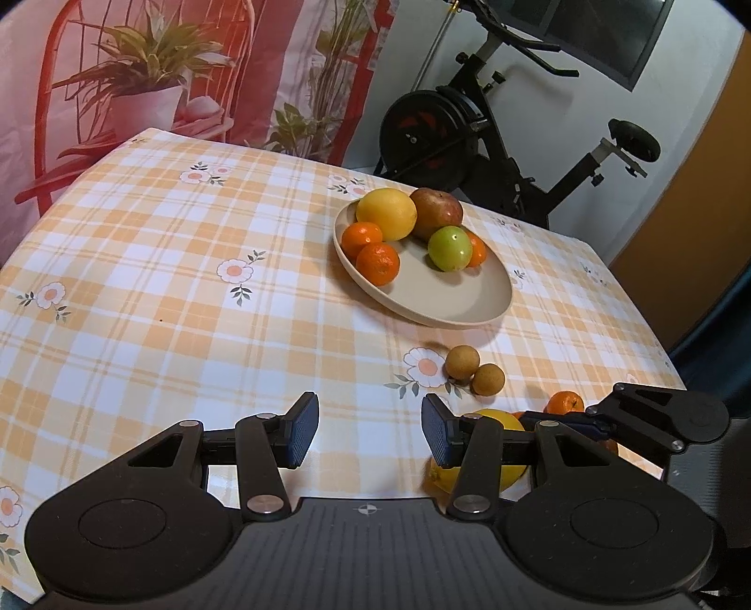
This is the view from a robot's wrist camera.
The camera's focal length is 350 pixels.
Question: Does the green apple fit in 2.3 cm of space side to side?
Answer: No.

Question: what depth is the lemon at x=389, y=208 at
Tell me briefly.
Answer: About 33.3 cm.

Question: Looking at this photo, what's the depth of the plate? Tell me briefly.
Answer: Maybe 33.2 cm.

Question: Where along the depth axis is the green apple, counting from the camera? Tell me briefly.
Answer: 34.0 cm.

